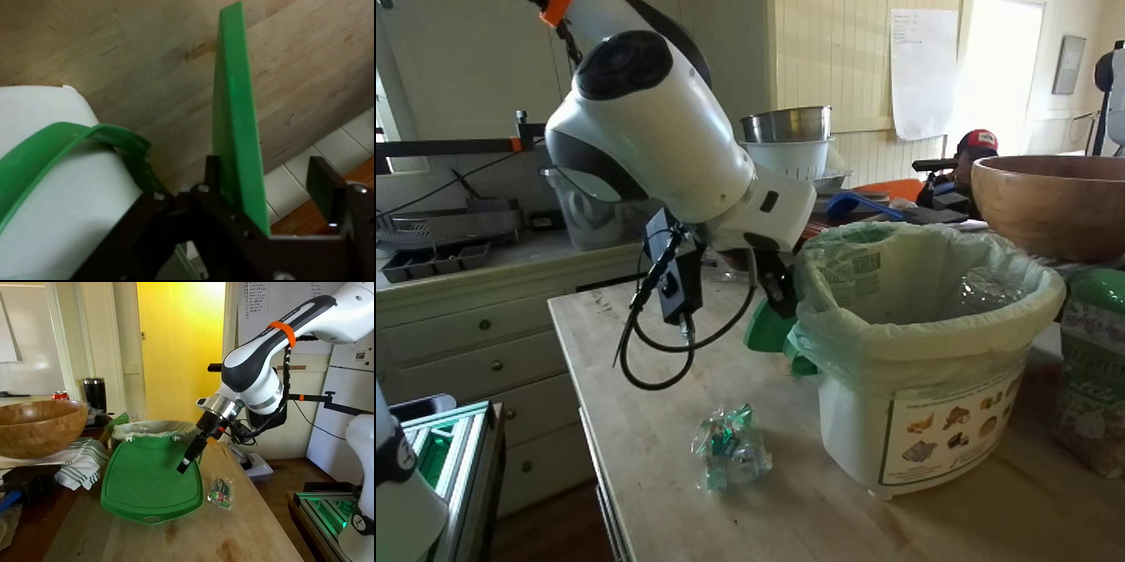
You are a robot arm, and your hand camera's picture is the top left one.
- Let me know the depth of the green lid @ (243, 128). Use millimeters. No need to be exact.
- Approx. 124 mm.
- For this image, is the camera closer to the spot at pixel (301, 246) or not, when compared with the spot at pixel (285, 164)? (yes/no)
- Yes.
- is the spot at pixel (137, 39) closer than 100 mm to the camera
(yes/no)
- No.
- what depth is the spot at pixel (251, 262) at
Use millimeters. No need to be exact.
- Approx. 73 mm.
